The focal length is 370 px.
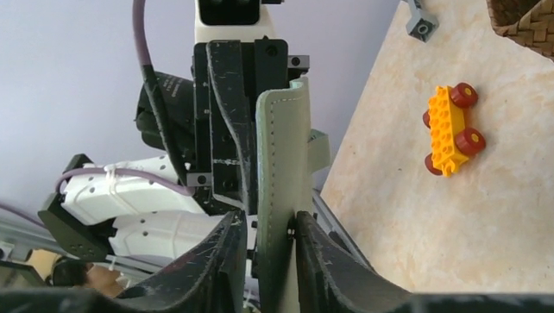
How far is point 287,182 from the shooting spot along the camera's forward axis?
13.1 centimetres

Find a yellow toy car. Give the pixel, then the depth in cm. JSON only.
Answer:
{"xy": [450, 129], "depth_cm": 39.2}

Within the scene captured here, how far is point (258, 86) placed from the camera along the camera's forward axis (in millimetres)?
228

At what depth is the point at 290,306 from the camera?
0.139 m

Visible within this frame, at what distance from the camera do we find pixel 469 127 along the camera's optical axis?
14.91 inches

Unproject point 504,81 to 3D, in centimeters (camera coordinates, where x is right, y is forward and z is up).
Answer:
(23.1, 37.7, 7.6)

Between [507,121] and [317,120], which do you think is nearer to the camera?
[507,121]

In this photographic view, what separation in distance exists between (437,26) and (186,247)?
1.558 feet

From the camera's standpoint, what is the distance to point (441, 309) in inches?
1.27

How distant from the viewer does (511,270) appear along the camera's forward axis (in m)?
0.297

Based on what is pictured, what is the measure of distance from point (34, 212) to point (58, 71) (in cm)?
30.4

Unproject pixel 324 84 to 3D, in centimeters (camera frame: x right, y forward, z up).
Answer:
(10.1, 79.1, 15.2)

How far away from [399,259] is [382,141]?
0.209 m

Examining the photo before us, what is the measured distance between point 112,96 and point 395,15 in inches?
22.54

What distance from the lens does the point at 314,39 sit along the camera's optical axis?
770 millimetres

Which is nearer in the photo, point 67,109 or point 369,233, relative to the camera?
point 369,233

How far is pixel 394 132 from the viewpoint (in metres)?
0.566

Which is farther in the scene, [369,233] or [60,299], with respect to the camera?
[369,233]
